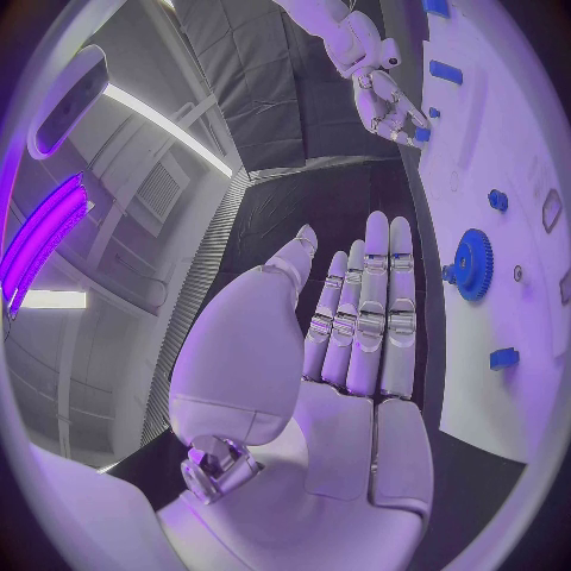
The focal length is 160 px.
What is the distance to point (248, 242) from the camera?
3.699 ft

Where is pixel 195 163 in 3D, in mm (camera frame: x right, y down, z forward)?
(-1208, -1287, 1683)

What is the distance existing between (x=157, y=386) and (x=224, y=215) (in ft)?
4.620

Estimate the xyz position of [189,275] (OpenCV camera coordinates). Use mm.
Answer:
(-952, -90, 1395)

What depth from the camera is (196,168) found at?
1715mm

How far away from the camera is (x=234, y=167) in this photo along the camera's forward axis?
5.839 ft

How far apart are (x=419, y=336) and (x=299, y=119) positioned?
1178mm

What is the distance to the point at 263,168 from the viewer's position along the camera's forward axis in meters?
1.215

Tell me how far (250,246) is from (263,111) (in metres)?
0.780

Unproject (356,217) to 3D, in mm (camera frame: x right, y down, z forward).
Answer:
(360, -298, 790)

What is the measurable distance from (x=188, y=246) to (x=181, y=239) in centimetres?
11.6

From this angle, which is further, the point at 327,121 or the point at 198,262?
the point at 198,262

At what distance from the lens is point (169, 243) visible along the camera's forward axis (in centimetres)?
146.4

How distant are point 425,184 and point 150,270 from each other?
2.026m

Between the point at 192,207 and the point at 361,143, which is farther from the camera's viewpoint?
the point at 192,207

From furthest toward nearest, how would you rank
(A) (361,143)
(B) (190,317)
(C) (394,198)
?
(B) (190,317), (A) (361,143), (C) (394,198)

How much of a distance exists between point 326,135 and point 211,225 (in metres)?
1.270

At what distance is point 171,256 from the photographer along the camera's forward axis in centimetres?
145.3

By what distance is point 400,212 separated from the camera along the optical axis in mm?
679

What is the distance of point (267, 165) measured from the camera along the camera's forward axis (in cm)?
118.7

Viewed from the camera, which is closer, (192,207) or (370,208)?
(370,208)

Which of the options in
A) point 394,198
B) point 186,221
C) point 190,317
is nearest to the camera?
point 394,198

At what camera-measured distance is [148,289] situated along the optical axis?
127.7 centimetres
